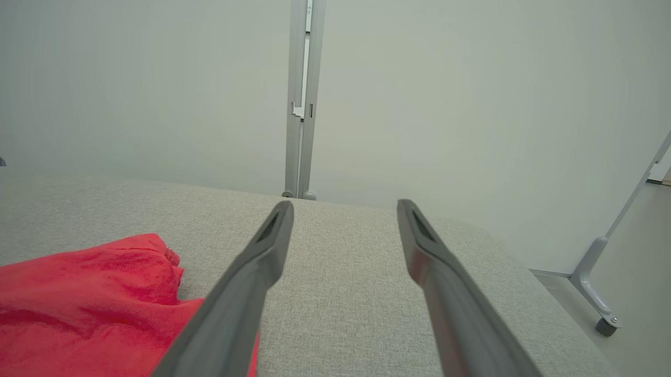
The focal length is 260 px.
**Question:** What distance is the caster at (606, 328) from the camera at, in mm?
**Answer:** 748 mm.

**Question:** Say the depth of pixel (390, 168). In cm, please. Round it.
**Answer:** 76 cm.

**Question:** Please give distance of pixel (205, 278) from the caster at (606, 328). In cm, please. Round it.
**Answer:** 115 cm.

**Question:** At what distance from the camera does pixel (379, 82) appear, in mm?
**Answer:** 671 mm.

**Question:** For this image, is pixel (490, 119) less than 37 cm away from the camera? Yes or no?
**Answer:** No.

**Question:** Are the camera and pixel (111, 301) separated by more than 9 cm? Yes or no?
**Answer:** Yes.

